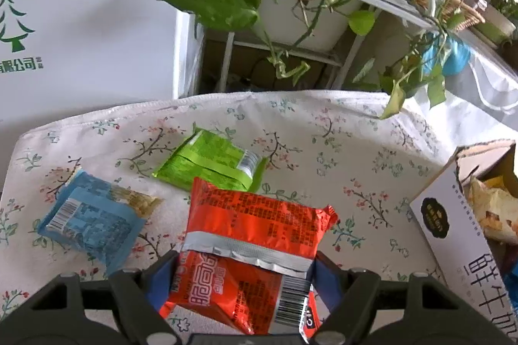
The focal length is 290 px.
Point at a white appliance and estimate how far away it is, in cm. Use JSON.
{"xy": [55, 25], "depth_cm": 19.4}
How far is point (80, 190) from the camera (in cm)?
19.7
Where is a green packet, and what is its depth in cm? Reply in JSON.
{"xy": [207, 156], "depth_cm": 23.8}
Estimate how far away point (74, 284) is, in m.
0.08
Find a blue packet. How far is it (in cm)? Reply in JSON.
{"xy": [98, 217], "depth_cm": 18.0}
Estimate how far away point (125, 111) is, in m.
0.28
